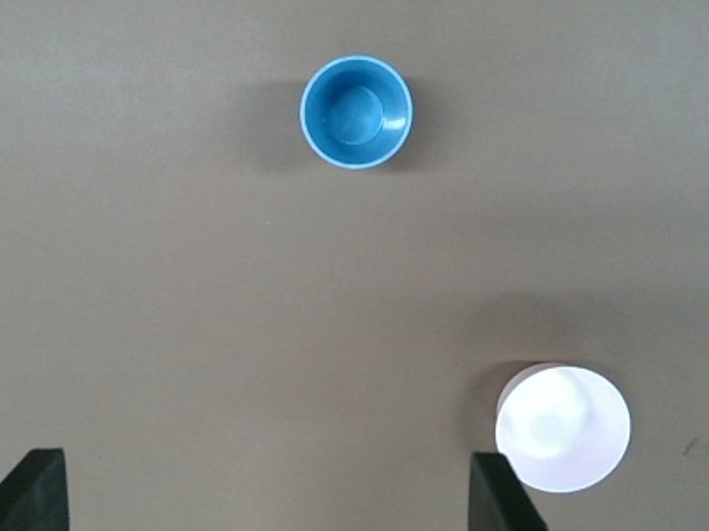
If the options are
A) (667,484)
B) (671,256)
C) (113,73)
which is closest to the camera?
(113,73)

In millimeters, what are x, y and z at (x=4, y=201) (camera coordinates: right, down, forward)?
(-323, -58, 607)

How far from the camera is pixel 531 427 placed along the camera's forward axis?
2.165ft

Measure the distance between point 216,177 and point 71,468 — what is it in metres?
0.322

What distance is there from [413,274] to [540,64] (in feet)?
0.709

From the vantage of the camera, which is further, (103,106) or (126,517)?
(126,517)

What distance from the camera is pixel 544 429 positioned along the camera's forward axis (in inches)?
26.02

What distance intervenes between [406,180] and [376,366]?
0.575 feet

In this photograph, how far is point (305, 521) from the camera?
67.8 centimetres

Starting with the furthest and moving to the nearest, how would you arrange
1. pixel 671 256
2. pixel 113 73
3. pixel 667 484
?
1. pixel 667 484
2. pixel 671 256
3. pixel 113 73

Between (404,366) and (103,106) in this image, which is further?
(404,366)

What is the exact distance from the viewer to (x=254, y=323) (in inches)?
25.12

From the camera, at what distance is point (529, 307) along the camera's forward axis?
64.3cm

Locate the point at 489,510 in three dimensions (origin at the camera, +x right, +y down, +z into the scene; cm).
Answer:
(2.6, 4.8, 13.7)

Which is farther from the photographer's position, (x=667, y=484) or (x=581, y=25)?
(x=667, y=484)

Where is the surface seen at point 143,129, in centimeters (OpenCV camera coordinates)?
(-19.0, -12.2, 59.9)

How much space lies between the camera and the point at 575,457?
2.163 ft

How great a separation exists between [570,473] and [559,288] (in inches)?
6.86

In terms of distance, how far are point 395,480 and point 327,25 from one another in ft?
1.412

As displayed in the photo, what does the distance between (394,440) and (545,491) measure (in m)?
0.146

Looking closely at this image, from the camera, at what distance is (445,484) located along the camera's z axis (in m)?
0.675

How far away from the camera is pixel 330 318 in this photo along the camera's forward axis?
639 mm

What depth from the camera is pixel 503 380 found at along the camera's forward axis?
25.85 inches
